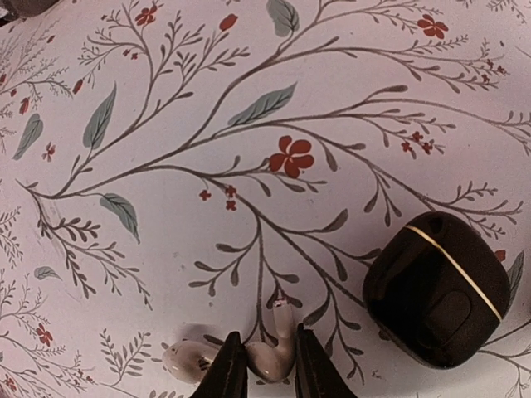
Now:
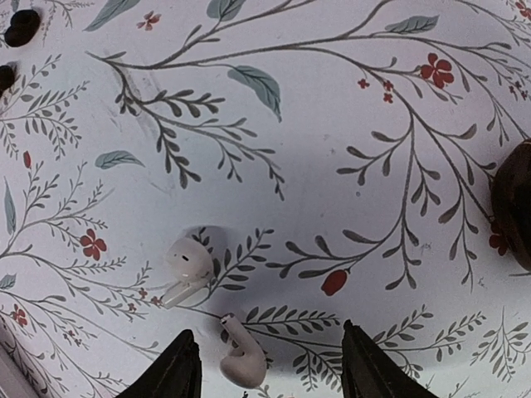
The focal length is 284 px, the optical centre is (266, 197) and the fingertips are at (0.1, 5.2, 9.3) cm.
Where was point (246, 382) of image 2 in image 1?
out of view
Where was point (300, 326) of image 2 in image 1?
out of view
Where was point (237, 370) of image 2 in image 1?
out of view
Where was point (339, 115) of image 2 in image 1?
[185, 232]
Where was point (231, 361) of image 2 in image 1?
out of view
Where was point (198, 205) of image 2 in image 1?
[98, 311]
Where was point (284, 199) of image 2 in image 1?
[153, 309]
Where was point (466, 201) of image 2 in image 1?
[338, 298]
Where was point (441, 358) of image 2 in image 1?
out of view
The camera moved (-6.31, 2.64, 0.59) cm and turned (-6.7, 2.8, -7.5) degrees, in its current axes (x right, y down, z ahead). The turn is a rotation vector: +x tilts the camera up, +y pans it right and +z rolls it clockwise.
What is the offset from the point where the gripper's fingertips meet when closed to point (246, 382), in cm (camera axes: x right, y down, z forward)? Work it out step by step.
Match in image 1: out of view, so can't triangulate
Depth by eye ≈ 9.3 cm
Right of the camera ≈ -0.8 cm
Down from the camera ≈ 7.1 cm
From the fingertips = (right, down, depth) - fingertips = (-0.8, 7.1, 9.3) - (0.1, 5.2, 9.3) = (-0.9, 1.9, 0.0) cm
Would the fingertips close on that exact spot? maybe
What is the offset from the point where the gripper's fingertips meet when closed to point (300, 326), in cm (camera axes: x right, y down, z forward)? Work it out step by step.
Match in image 1: out of view, so can't triangulate
Depth by eye ≈ 10.1 cm
Right of the camera ≈ 1.3 cm
Down from the camera ≈ 5.0 cm
From the fingertips = (right, down, depth) - fingertips = (1.3, 5.0, 10.1) - (0.1, 5.2, 9.3) = (1.2, -0.2, 0.8) cm
Would the fingertips close on that exact spot? maybe
